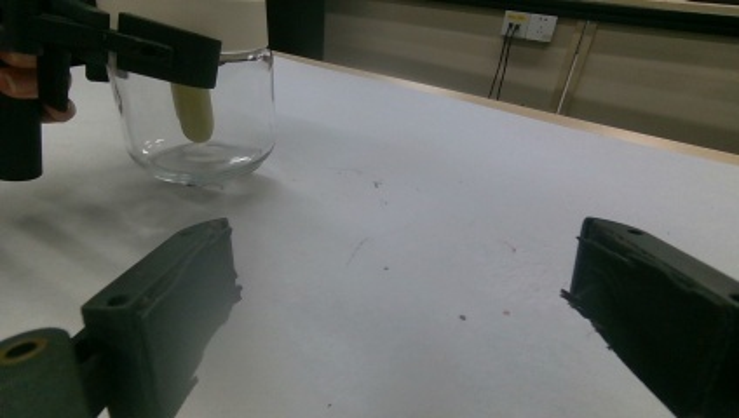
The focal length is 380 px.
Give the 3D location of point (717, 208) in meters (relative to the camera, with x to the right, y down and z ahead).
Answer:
(0.255, 0.000, 0.275)

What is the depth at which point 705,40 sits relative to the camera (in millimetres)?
1115

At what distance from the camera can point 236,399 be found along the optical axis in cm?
14.0

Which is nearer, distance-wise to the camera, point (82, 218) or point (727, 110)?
point (82, 218)

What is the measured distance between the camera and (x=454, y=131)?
0.365 meters

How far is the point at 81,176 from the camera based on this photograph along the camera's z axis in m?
0.266

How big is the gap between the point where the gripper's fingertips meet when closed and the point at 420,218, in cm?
13.3

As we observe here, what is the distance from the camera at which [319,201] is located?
25.4 centimetres

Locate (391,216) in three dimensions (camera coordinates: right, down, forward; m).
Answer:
(0.014, 0.005, 0.243)

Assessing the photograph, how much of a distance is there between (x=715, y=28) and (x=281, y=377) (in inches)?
59.90

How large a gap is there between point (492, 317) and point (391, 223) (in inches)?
3.32

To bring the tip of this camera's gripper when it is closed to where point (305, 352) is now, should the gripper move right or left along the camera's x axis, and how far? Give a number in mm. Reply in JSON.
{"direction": "left", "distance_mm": 35}

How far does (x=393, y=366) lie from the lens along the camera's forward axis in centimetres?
15.5

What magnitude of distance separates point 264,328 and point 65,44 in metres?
0.137

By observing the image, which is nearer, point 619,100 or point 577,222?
point 577,222

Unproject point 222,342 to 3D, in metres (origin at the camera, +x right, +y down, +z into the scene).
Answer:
(-0.062, 0.057, 0.161)

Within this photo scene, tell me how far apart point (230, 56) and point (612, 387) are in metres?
0.229

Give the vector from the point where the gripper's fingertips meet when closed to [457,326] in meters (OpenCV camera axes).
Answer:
(0.032, 0.048, 0.061)

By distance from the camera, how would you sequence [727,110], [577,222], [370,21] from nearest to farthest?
1. [577,222]
2. [727,110]
3. [370,21]

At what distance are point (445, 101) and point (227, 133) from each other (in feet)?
0.953

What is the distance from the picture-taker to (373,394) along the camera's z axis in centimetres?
14.5

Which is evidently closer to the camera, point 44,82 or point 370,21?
point 44,82

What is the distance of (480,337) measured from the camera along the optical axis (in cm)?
17.0

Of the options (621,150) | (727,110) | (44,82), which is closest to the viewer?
(44,82)

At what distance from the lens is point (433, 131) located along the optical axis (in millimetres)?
363

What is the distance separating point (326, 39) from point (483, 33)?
670 millimetres

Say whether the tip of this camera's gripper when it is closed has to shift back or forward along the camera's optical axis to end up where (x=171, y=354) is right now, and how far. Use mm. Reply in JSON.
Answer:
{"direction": "back", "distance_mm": 46}
